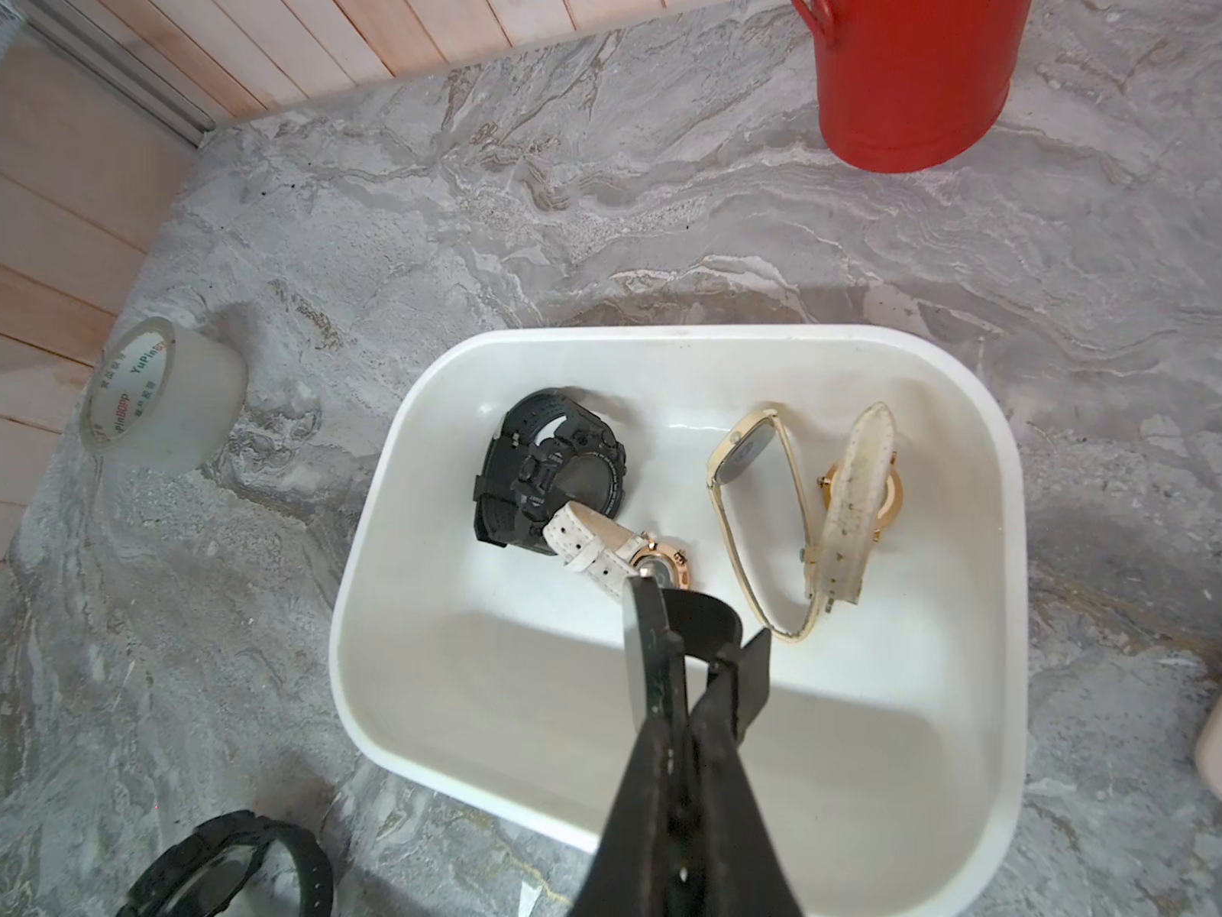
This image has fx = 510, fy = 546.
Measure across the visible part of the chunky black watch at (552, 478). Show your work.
Physical size ≈ 6.9 cm
Edges: (487, 452), (620, 505)
Apparent size = √((620 − 487)² + (505 − 452)²) = 143 px
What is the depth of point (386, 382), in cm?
34.7
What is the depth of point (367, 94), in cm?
47.4
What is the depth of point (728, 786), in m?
0.072
